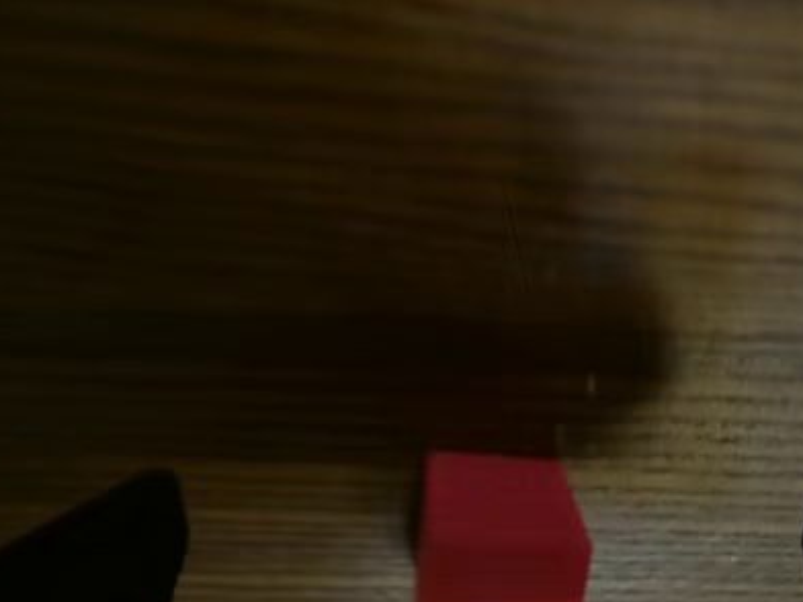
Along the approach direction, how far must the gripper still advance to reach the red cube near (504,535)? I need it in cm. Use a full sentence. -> The approach depth from the fingertips to the red cube near (504,535) is about 0.6 cm.
